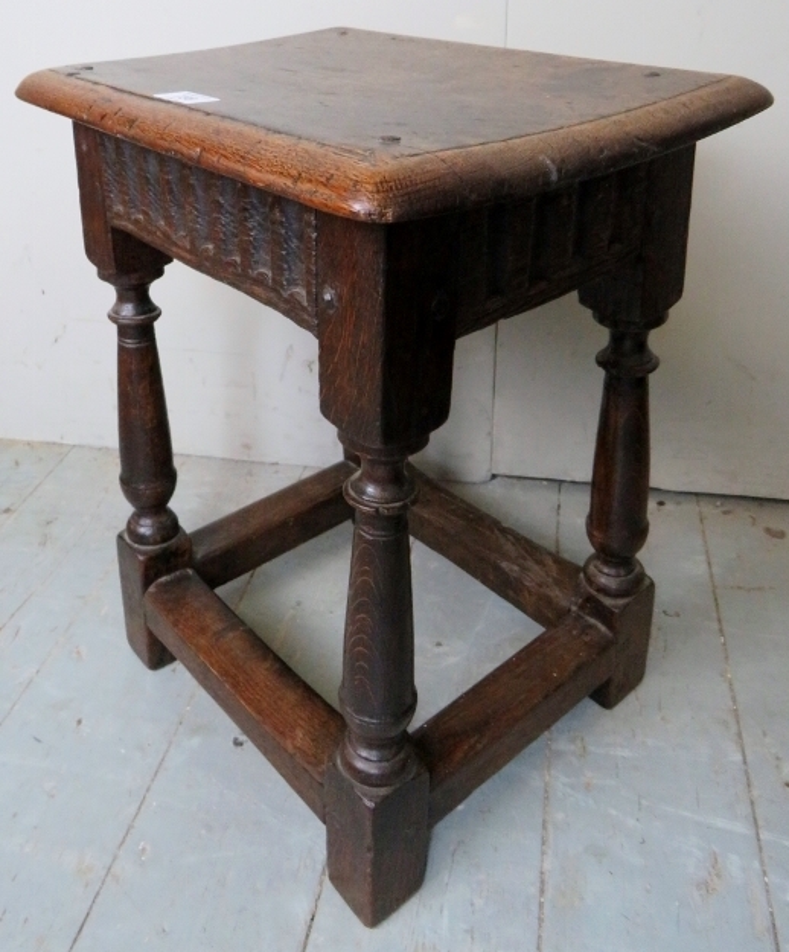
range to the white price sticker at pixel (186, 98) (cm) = 100.7
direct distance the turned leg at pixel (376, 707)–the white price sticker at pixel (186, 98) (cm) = 42.3
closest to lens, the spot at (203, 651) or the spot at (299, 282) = spot at (299, 282)
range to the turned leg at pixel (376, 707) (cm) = 103.0
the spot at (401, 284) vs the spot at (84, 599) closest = spot at (401, 284)
